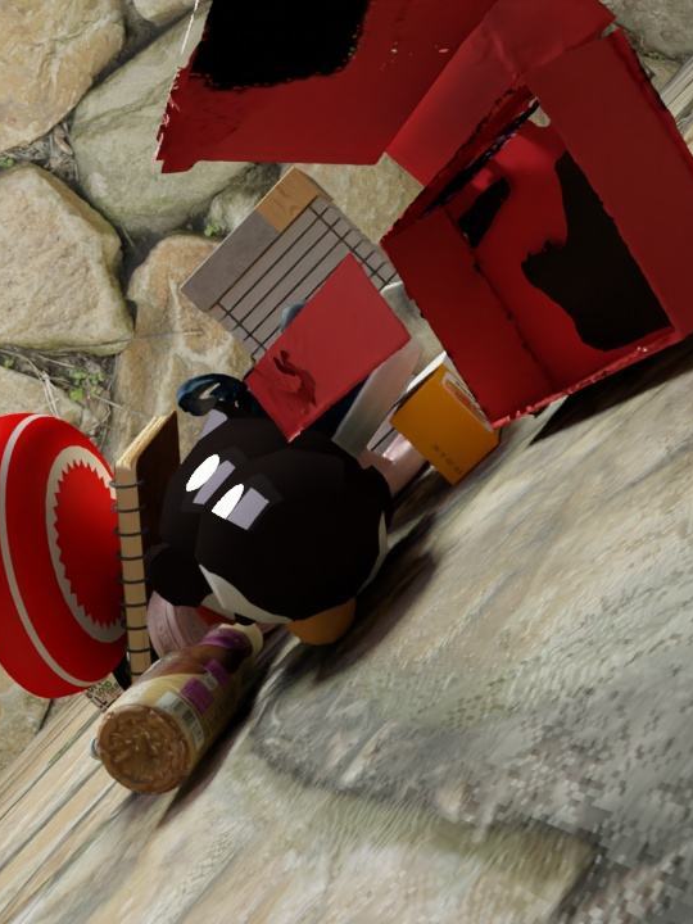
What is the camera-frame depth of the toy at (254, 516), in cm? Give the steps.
Edges: (165, 494), (386, 556)
Real span across the line of sight ≈ 13.2 cm
Apparent span = √((386 - 165)² + (556 - 494)²) = 230 px
Focal length ≈ 1180 px
Depth = focal length × real span / apparent span = 1180 × 13.2 / 230 = 67.7 cm
